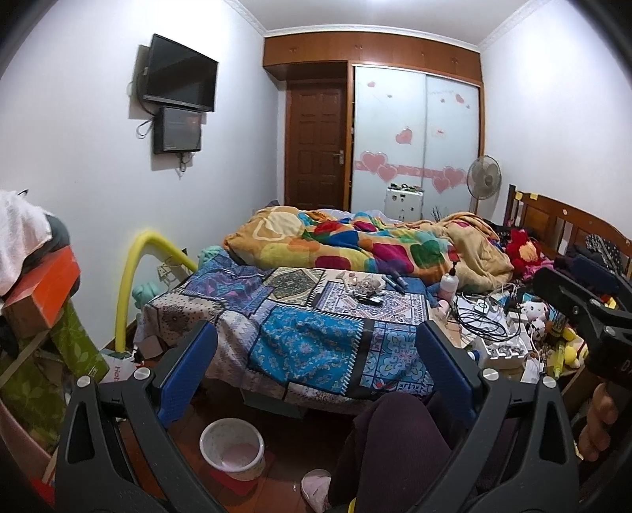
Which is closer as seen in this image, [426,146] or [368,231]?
[368,231]

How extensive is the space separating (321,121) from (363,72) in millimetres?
972

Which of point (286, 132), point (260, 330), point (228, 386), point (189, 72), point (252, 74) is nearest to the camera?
point (260, 330)

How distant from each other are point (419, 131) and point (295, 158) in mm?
1680

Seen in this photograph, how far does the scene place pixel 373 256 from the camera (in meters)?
0.953

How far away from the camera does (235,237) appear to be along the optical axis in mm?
1086

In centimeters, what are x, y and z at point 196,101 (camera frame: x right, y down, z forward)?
(-79.6, -101.4, 122.9)

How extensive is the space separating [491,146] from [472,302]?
2.107m

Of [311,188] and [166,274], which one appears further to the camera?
[311,188]

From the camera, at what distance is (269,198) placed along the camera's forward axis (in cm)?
309.5

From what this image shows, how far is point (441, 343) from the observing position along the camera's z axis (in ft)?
0.299

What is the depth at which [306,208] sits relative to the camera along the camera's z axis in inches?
132.22

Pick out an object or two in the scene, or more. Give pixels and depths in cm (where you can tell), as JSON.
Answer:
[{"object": "pump bottle", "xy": [448, 286], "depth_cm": 80.3}, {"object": "bed", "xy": [311, 339], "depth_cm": 59.5}, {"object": "orange box", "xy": [50, 289]}, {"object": "yellow tube", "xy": [130, 272], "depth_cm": 100.2}, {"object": "colourful quilt", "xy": [355, 244], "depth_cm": 101.3}, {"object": "white trash bin", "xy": [231, 442], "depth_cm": 59.2}]

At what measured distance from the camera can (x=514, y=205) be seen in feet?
4.835

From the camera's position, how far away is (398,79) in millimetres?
2002

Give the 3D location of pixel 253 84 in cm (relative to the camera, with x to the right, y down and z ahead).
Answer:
(-68.0, -183.6, 208.2)

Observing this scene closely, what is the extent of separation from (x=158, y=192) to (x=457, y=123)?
2.864 m

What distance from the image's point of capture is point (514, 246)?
1.021m
